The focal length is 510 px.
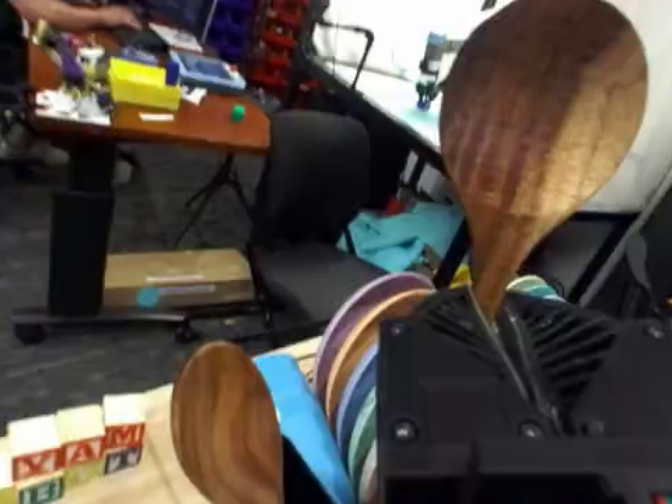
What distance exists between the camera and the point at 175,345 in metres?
1.784

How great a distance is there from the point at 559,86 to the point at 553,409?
0.315 ft

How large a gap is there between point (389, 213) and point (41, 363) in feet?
5.255

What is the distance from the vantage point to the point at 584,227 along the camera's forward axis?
2.201 meters

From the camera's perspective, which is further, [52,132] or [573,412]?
[52,132]

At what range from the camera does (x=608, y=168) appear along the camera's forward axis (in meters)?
0.158

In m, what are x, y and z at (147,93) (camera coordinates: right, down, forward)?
(-0.511, -0.433, 1.432)

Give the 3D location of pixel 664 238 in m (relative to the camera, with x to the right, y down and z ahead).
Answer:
(1.368, -0.056, 2.038)

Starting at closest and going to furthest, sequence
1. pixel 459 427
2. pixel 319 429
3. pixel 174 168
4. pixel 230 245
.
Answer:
pixel 459 427 → pixel 319 429 → pixel 230 245 → pixel 174 168

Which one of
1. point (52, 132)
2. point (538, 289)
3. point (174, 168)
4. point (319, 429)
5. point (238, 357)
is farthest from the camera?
point (174, 168)

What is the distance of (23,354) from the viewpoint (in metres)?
1.579

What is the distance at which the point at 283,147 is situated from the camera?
4.674 ft

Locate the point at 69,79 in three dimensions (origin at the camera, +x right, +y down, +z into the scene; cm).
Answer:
(-62.7, -40.8, 125.3)

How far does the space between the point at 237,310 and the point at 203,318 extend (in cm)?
12.5

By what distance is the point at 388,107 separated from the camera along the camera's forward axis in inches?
76.22

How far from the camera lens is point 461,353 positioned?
145mm

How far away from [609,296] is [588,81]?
2392mm

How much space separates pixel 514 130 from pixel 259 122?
158.3 centimetres

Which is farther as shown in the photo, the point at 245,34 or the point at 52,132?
the point at 245,34

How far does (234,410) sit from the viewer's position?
0.282 metres

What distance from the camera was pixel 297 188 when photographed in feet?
4.944

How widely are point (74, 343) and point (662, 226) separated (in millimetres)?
2265
